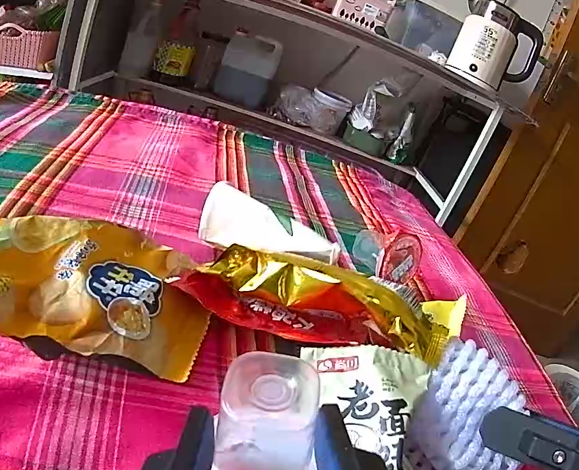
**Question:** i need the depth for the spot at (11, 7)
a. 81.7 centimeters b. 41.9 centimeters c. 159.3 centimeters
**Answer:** a

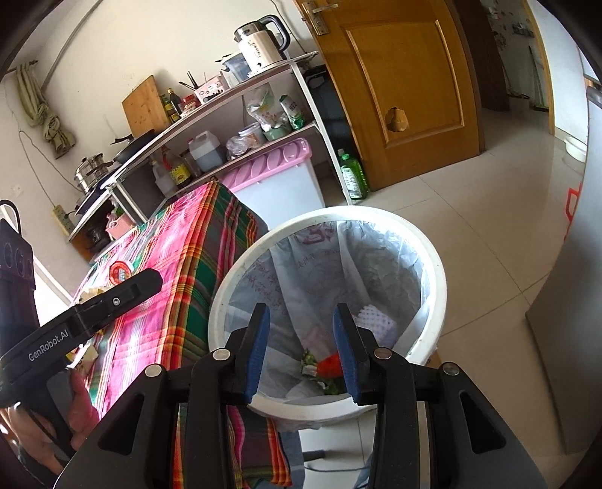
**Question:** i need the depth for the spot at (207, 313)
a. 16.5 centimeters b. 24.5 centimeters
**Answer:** b

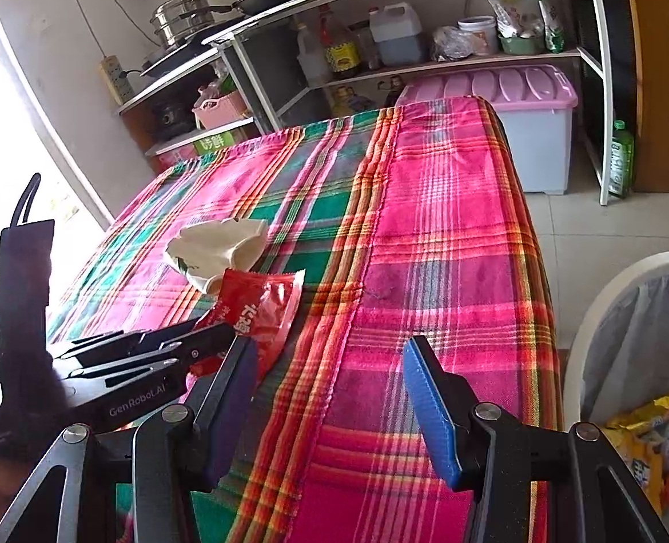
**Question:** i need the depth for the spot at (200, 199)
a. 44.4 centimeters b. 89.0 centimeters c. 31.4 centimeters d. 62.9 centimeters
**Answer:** a

